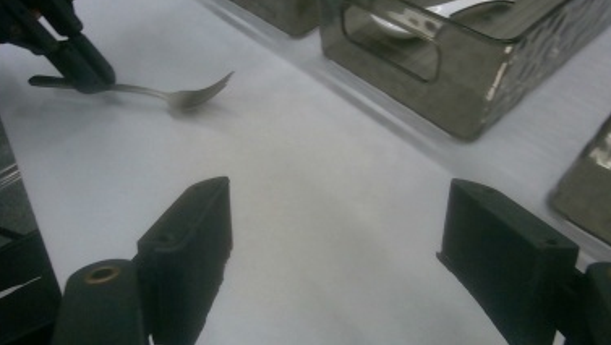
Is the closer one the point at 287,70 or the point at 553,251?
the point at 553,251

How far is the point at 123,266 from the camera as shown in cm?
6.6

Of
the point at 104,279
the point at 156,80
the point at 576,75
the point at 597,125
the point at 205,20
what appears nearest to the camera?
the point at 104,279

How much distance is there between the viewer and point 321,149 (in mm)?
243

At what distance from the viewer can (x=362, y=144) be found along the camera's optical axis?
9.50 inches

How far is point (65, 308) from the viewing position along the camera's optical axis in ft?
0.184

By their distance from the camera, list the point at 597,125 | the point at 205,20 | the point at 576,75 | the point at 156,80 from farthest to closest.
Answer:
the point at 205,20, the point at 156,80, the point at 576,75, the point at 597,125

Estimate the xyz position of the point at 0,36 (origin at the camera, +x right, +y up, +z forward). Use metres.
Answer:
(-0.196, 0.088, 0.227)

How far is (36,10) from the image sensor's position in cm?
25.1

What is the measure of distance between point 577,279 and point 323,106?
217 mm

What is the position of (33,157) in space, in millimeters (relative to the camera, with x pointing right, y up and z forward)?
(-210, 11, 270)

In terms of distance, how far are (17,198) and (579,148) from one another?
1424mm

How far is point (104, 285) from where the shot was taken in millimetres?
61

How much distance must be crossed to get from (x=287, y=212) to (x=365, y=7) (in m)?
0.140

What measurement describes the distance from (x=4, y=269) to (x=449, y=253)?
0.457m

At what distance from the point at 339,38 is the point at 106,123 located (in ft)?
0.649

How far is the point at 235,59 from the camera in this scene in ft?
1.036

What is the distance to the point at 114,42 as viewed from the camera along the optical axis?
354mm

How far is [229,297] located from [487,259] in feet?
0.473

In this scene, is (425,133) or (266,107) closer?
(425,133)

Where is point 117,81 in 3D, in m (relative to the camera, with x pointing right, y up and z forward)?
(-0.168, 0.081, 0.315)

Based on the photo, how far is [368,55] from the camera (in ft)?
0.827

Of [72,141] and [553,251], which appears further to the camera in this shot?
[72,141]
